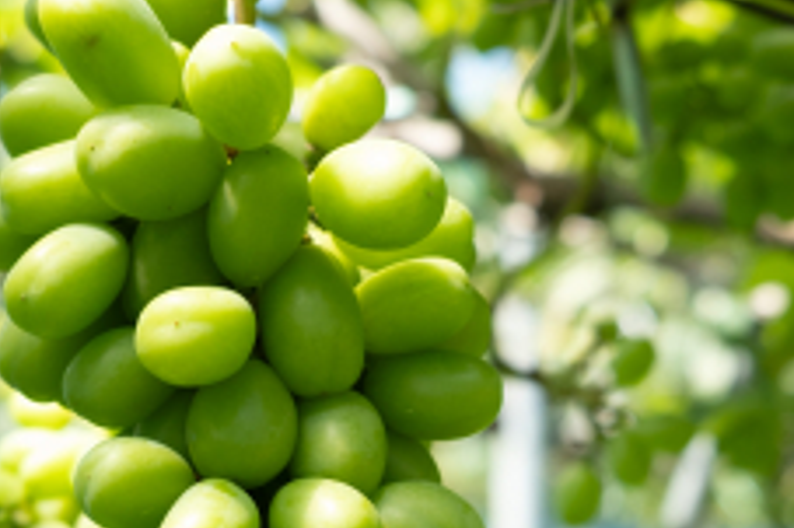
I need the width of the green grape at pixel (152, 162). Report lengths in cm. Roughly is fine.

2

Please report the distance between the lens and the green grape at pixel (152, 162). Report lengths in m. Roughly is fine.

0.27

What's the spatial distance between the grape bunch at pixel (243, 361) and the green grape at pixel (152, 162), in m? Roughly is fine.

0.04

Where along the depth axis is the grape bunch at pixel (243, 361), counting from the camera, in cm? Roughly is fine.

28

